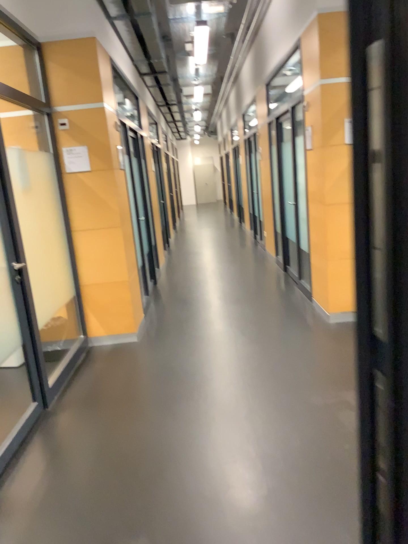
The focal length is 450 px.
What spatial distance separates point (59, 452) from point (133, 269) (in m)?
1.86

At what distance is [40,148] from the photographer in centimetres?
383

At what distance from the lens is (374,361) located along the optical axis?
1.84 feet

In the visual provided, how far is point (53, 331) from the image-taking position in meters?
4.14

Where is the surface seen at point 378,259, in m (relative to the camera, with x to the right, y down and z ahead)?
(0.21, -0.01, 0.54)

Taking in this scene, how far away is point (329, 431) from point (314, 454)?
0.81 ft

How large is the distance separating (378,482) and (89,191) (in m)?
3.65

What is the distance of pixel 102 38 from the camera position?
152 inches

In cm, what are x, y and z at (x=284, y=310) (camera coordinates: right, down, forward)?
(86, 46, 472)

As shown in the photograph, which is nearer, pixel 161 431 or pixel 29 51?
pixel 161 431

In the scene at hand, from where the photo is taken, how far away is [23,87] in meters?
3.71

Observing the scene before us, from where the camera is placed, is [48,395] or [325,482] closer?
[325,482]

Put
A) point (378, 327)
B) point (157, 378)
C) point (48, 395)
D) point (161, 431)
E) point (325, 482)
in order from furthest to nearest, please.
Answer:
point (157, 378), point (48, 395), point (161, 431), point (325, 482), point (378, 327)

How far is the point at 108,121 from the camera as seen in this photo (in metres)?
3.88

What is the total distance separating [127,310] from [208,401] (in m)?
1.44

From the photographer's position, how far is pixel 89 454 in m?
2.49

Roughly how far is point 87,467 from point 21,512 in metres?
0.38

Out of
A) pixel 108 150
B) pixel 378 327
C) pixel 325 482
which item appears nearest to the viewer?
pixel 378 327

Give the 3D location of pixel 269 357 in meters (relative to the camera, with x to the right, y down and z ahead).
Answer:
(0.53, 0.73, 3.60)

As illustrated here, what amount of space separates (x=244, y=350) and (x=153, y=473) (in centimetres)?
165

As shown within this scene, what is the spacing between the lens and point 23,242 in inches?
152

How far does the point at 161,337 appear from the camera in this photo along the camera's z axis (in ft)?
14.0
